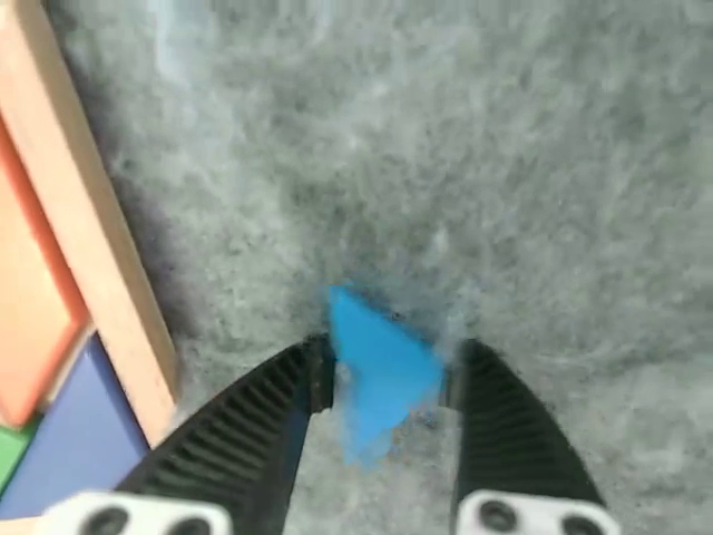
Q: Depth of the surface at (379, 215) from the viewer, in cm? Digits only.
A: 10.4
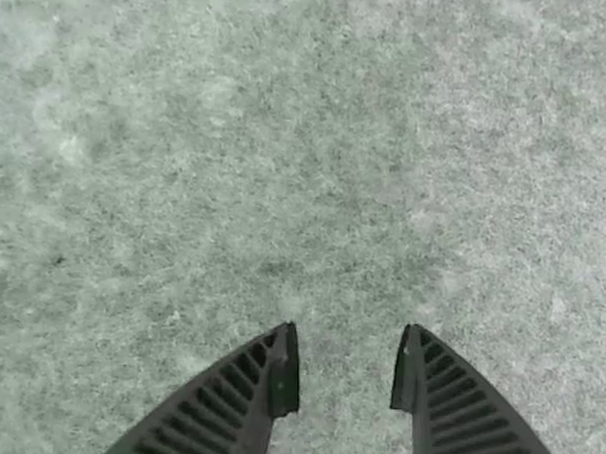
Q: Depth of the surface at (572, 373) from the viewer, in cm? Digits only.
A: 19.4
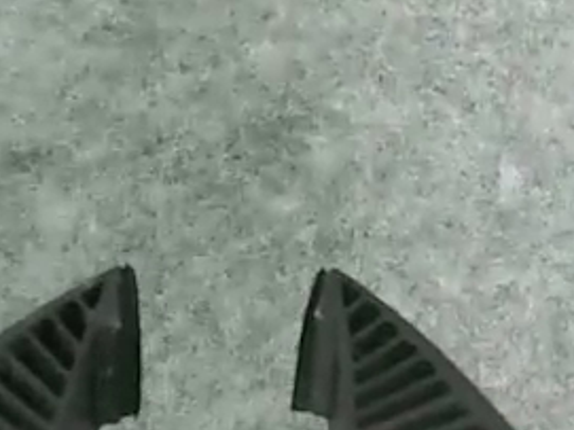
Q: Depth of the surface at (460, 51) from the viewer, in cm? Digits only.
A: 21.1
